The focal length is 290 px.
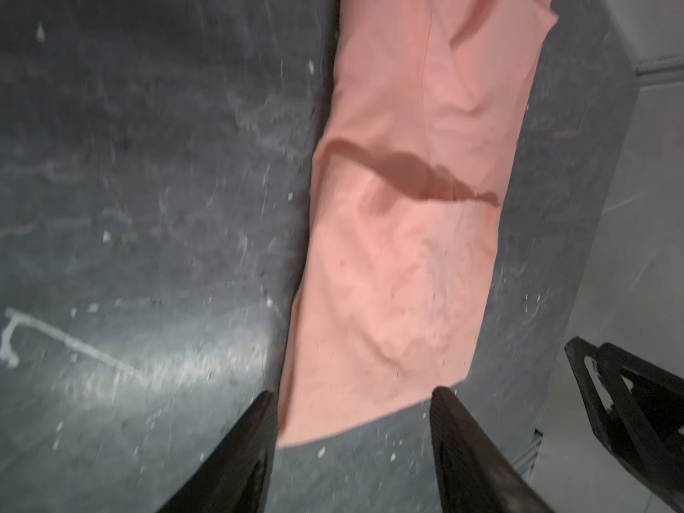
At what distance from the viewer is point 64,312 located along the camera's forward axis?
0.144 m

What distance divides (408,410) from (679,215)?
0.596m

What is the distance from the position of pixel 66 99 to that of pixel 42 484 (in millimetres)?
177

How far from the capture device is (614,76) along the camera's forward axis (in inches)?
16.22

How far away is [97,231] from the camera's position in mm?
142

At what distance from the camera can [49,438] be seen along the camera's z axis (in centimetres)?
15.4

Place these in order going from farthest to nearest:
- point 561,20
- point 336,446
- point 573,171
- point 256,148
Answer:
point 573,171 > point 561,20 > point 336,446 > point 256,148

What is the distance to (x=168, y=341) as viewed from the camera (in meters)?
0.172

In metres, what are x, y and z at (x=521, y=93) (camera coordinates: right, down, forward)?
(0.184, -0.155, 0.278)

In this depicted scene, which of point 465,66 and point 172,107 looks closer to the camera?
point 172,107

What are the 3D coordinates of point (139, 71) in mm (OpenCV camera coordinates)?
(-93, -80, 134)

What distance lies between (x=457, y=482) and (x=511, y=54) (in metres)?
0.320

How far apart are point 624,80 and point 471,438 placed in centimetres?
65.2

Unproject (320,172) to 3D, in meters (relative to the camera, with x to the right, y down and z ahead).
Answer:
(-0.013, -0.052, 0.189)

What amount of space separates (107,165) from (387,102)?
167mm

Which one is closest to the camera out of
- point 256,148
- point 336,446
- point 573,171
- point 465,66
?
point 256,148

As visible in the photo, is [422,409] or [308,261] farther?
[422,409]

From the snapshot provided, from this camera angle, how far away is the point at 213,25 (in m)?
0.143

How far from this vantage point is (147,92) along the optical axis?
138 millimetres

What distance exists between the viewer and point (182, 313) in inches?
6.76

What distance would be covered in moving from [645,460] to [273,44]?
1.020 ft

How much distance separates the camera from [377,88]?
191mm

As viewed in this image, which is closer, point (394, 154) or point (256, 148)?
point (256, 148)
